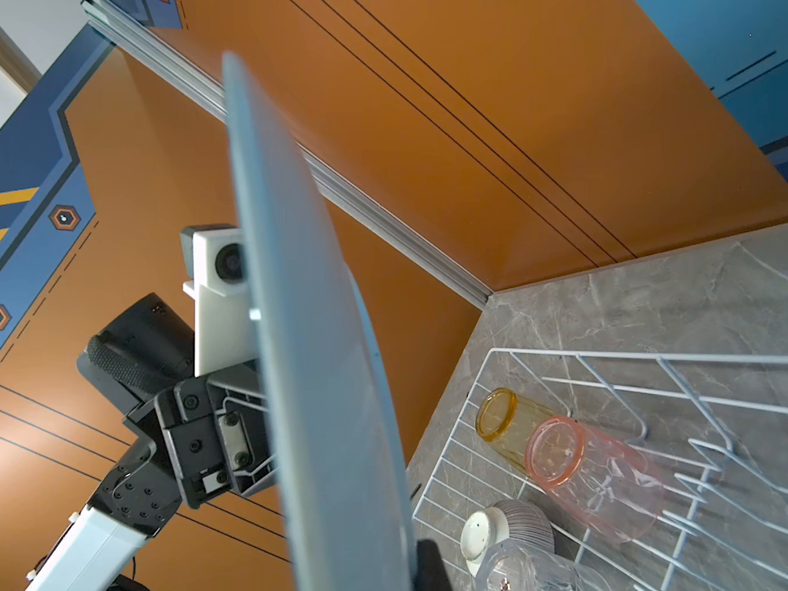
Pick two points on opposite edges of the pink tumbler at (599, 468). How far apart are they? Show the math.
Real size ≈ 7.3 cm
Edges: (569, 511), (620, 441)
Size in pixels = √((620 − 569)² + (511 − 441)²) = 87 px
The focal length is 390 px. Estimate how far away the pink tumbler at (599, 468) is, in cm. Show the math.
Distance from the camera = focal length × real size / size in pixels = 390 × 7.3 / 87 = 32.7 cm
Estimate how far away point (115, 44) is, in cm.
73.6
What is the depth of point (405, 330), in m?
0.901
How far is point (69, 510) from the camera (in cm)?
70.9
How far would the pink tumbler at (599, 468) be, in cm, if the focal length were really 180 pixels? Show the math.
Distance from the camera = focal length × real size / size in pixels = 180 × 7.3 / 87 = 15.1 cm
